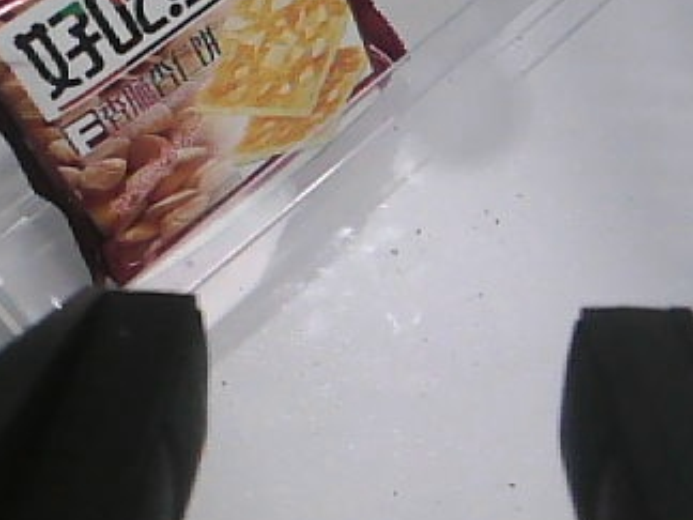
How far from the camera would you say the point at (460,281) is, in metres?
Approximately 0.390 m

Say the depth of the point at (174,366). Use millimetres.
Approximately 105 mm

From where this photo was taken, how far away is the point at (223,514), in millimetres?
Approximately 361 mm

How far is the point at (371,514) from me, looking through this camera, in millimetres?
Approximately 355 mm

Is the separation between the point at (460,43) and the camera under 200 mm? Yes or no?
No

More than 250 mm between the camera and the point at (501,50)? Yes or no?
Yes

